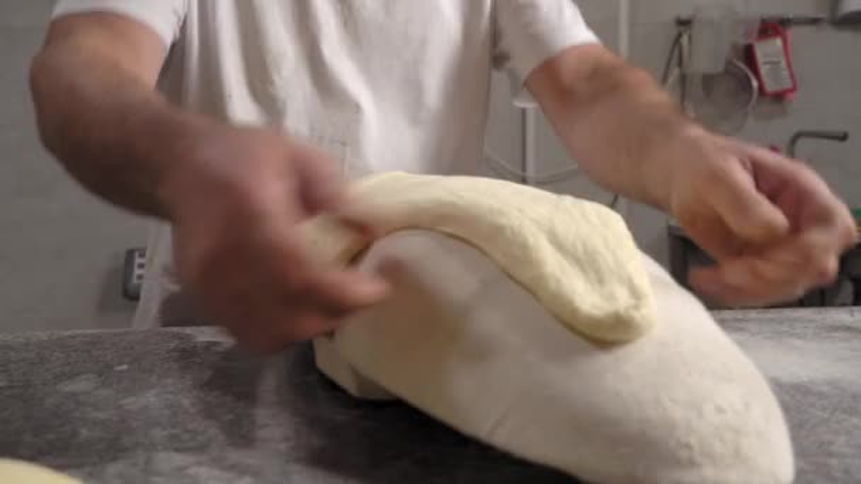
**how far away is the red object on wall at x=773, y=61 from the stretched dough at x=519, y=244
Measure in meters.**
1.68m.

**How far back from the lens is the stretched dough at x=519, y=244? Measure in meters.**
0.81m.

**Depth check: is the red object on wall at x=773, y=61 in front of the point at x=419, y=329 from the camera's point of view?**
No.

**what is distance between the point at x=734, y=26 and the point at x=64, y=319
Measure in meters.**
1.42m.

**What is the distance between the camera and the point at x=734, y=26? Measure in meters.**
2.29m.

**what is distance between the point at x=70, y=252 and the point at x=419, y=329
Measure in meters.**
1.54m.

**Work out how far the point at x=70, y=252 is from the camera's viewpoint. Measure in meters.**
2.22m.

**Camera-to-point at x=64, y=319 range? Measure in meters.**
2.23m.

